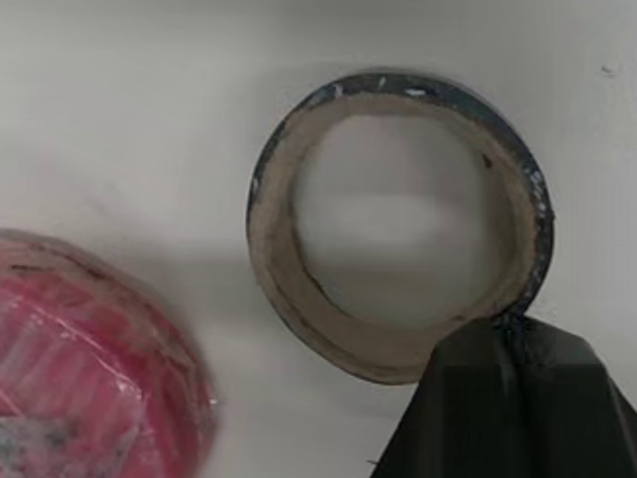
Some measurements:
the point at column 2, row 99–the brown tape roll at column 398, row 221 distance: 5.7 cm.
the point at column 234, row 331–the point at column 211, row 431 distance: 1.7 cm.
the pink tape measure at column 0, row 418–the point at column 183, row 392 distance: 2.5 cm.
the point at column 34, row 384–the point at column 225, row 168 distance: 4.1 cm.
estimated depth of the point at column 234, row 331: 11.5 cm.
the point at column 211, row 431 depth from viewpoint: 12.1 cm.
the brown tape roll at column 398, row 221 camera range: 10.4 cm.
